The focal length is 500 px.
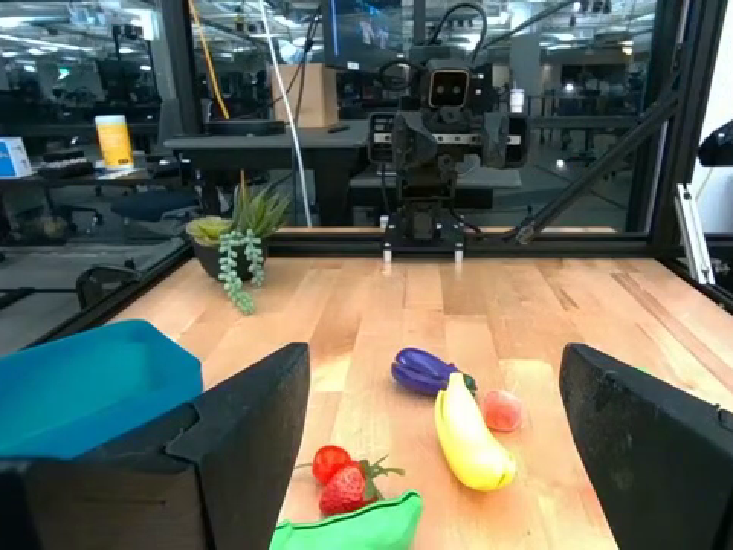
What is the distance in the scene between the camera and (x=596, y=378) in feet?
0.29

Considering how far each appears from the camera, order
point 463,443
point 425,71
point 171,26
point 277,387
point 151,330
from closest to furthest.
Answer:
point 277,387 → point 463,443 → point 151,330 → point 425,71 → point 171,26

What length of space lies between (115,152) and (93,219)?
1.80 metres

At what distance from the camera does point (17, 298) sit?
9.238ft

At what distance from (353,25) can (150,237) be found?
2.90 meters

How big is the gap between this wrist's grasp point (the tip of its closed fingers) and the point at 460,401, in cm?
24.5

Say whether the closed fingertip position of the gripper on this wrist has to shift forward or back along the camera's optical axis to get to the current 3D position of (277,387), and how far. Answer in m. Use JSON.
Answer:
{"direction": "back", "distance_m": 0.025}

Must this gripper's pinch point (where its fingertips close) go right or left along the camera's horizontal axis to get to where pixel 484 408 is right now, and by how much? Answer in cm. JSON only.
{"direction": "right", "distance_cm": 7.3}

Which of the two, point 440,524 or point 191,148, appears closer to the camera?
point 440,524

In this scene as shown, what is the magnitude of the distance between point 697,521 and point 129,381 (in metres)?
0.43

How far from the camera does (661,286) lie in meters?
0.61

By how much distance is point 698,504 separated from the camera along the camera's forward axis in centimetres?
6.2

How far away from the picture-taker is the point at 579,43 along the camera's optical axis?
10.839ft

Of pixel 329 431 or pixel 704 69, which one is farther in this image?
pixel 704 69

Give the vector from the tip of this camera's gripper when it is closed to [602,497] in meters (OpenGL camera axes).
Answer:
(0.026, -0.020, 0.022)

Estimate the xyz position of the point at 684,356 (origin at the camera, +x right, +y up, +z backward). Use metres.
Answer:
(0.303, -0.078, -0.450)

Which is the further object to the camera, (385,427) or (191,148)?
(191,148)

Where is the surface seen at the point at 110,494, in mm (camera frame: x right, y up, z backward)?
(-22, -19, -44)

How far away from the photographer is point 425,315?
55.7cm

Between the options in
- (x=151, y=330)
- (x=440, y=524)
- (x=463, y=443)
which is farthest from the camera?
(x=151, y=330)

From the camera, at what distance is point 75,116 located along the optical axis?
353.0cm

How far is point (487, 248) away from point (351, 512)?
53.8 cm

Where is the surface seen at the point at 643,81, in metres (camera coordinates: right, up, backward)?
(1.902, 1.326, -3.281)

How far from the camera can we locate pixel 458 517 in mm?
287

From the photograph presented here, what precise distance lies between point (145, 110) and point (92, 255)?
107.6 centimetres

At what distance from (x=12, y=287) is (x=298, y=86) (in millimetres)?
2623

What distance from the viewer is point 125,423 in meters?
0.31
